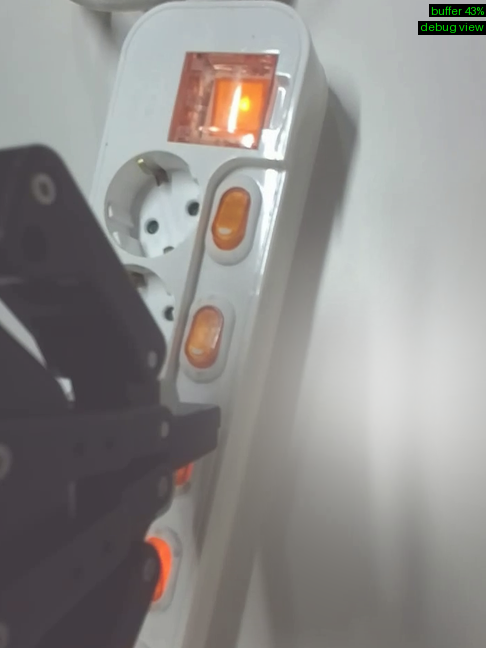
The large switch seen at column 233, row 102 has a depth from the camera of 19.0 centimeters.
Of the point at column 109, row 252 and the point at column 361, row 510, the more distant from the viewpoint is the point at column 361, row 510.
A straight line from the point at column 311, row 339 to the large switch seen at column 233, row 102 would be 9.6 centimeters long.
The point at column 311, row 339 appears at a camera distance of 20.8 centimeters.
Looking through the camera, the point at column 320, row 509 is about 20.2 centimeters away.
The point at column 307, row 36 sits 18.3 centimeters from the camera.
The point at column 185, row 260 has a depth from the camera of 18.9 centimeters.
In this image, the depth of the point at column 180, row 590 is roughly 16.9 centimeters.
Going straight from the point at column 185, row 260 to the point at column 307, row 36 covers 9.0 centimeters.
